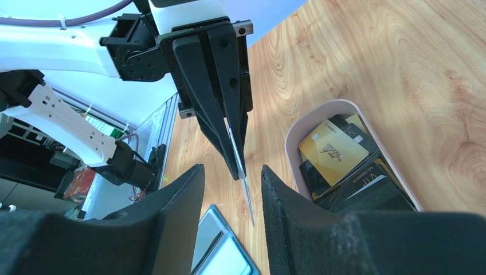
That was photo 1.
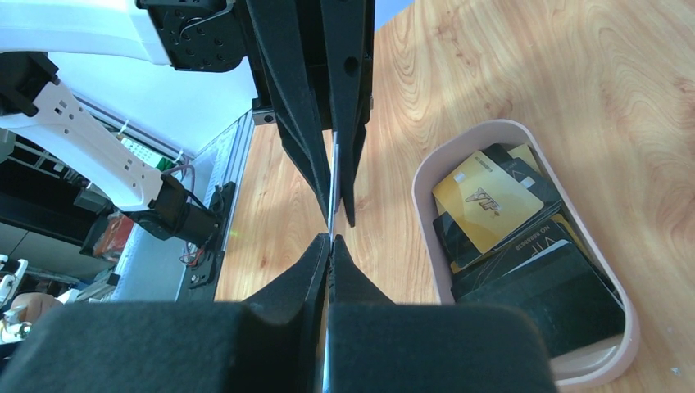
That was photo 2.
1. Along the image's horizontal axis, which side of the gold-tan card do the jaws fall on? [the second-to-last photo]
Left.
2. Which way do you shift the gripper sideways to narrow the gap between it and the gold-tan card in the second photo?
Right.
